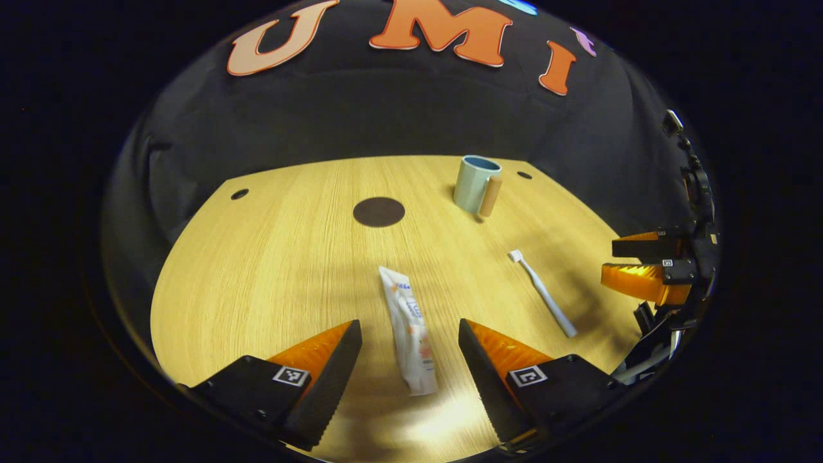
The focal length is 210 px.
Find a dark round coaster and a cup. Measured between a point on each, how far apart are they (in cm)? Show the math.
Dark round coaster: pixel (378, 211), depth ≈ 35.2 cm
Cup: pixel (478, 174), depth ≈ 31.2 cm
Offset in the image plane ≈ 18.1 cm
Depth offset = 35.2 - 31.2 = 4.0 cm
Straight-line distance = √(offset in the image plane² + depth offset²) = √(18.1² + 4.0²) = 18.5 cm
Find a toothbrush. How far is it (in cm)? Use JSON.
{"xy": [515, 254], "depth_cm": 27.7}
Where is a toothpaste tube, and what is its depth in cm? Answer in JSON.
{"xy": [415, 361], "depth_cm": 15.6}
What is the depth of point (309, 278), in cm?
23.4
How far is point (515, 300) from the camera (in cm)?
22.6
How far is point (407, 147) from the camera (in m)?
0.56
